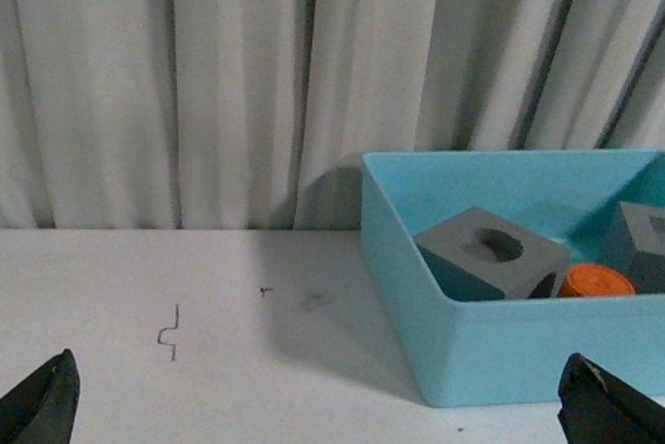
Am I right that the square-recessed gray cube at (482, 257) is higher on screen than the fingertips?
yes

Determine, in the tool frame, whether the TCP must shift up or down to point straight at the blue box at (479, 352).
down

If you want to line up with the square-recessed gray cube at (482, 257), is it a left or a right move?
right

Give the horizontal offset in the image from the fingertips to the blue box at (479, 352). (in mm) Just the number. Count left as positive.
-144

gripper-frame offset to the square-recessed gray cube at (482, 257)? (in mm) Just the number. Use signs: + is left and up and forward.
(-172, -177, 315)

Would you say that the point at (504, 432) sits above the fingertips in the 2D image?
no

